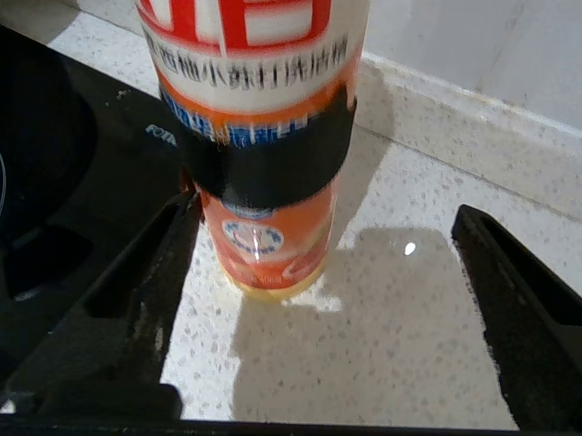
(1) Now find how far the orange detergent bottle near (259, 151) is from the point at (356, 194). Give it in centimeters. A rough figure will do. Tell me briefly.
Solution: Close to 12 centimeters.
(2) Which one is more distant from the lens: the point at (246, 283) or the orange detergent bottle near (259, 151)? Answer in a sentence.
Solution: The point at (246, 283) is further away.
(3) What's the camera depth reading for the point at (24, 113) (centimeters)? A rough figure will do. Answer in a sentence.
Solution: It's 25 centimeters away.
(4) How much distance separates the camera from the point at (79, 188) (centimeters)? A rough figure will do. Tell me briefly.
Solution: Roughly 22 centimeters from the viewpoint.
